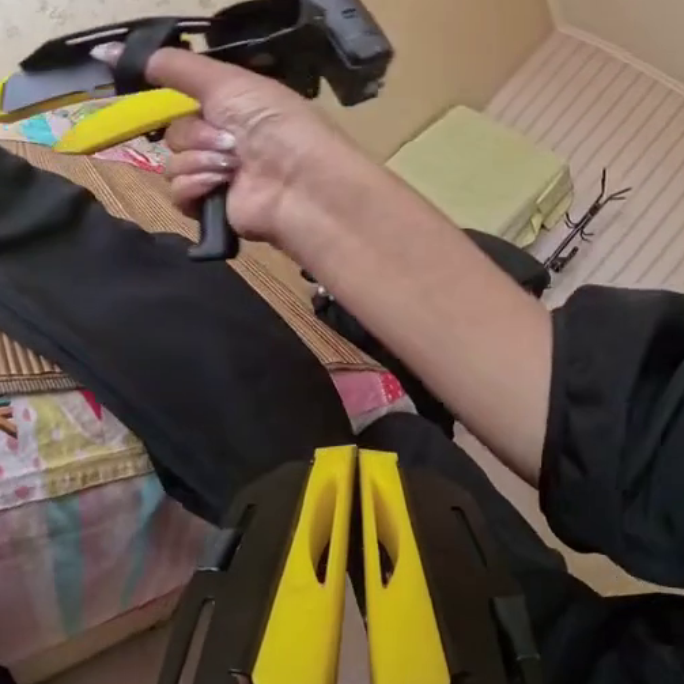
Which is the far one, pixel (250, 658) or pixel (356, 351)?

pixel (356, 351)

Work out which of pixel (627, 274) and pixel (70, 339) is closer to the camera.

pixel (70, 339)

Between pixel (429, 570) and pixel (87, 479), which is nearer the lens?

pixel (429, 570)

Work out how far pixel (34, 533) is from the camera's viewpoint. Use millimetres.

190

distance pixel (356, 351) and pixel (70, 339)
Use millimetres.

414

